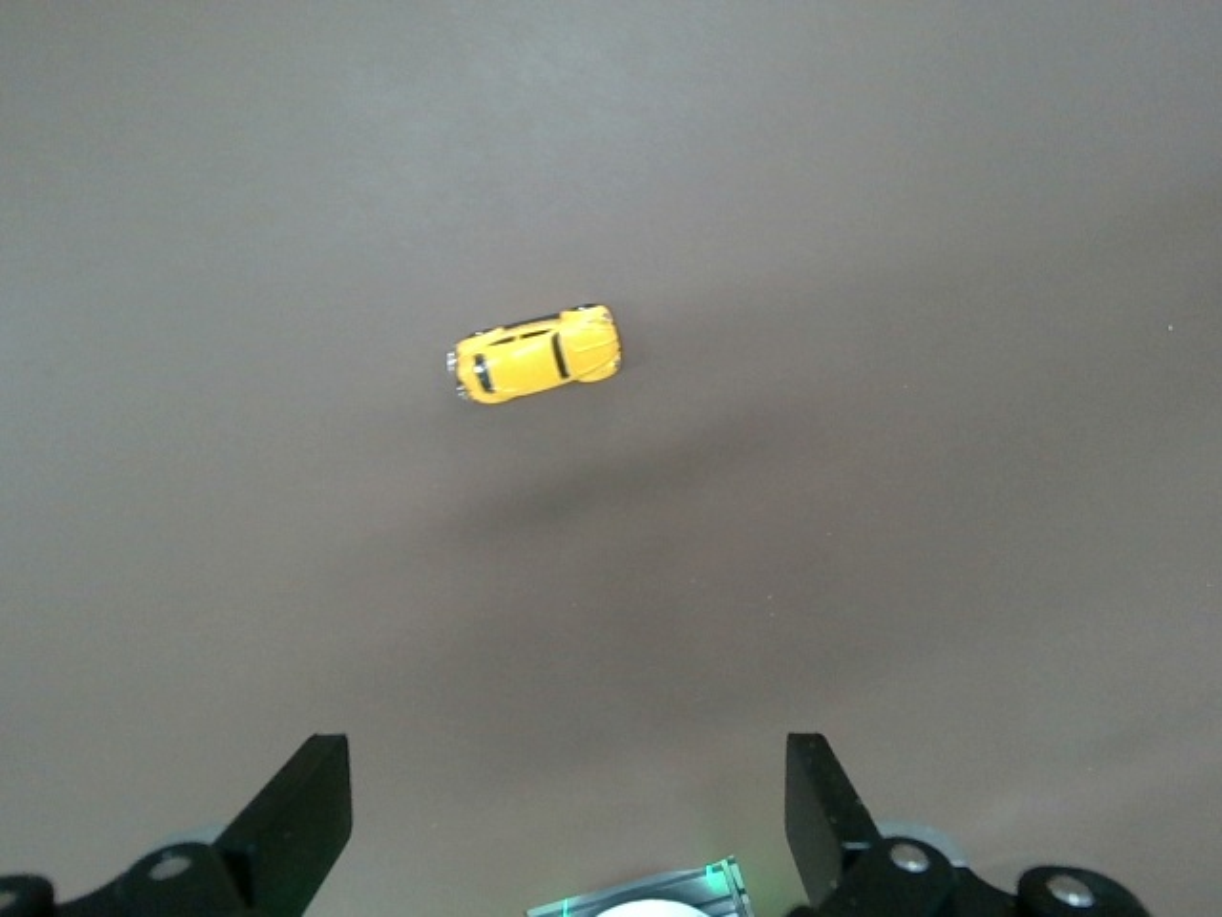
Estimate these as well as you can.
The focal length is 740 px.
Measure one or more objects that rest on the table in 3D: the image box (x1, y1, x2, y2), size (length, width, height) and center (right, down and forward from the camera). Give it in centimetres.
1. yellow toy car: [447, 304, 621, 403], [10.8, 4.6, 3.3], [-4.9, -6.7, 47.9] cm

